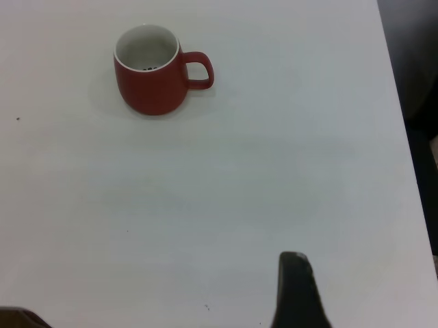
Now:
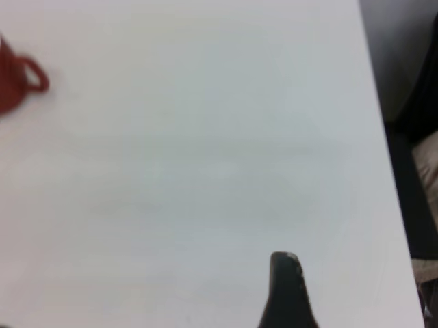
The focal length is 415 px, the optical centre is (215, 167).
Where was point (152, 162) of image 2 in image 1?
[172, 157]
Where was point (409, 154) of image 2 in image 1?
[427, 153]
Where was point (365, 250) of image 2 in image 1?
[386, 247]
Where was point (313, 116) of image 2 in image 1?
[333, 112]
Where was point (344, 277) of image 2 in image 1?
[365, 274]
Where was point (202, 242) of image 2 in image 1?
[223, 236]
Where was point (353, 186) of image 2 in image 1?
[374, 182]
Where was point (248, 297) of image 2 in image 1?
[268, 292]
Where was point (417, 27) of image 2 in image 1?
[435, 25]
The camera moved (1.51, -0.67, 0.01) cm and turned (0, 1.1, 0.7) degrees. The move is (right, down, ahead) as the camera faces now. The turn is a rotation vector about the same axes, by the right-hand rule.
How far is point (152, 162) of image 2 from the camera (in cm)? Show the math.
Match in image 1: (172, 157)
Lens distortion: small
Without the rotation = (172, 157) rotated by (0, -1.1, -0.7) degrees = (164, 158)
Disparity in x = 164 − 152 = 12 px
Pixels from centre = 164 − 215 = -51 px
Depth = (focal length × move right − pixels from centre × move ahead) / disparity = (415 × 1.51 − (-51) × 0.01) / 12 = (626.65 − (-0.51)) / 12 = 627.16 / 12 = 52.3 cm
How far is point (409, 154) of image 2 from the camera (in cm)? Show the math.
Match in image 1: (427, 153)
Lens distortion: small
Without the rotation = (427, 153) rotated by (0, -1.1, -0.7) degrees = (417, 151)
Disparity in x = 417 − 409 = 8 px, too small to triangulate
Depth ≈ 81.9 cm
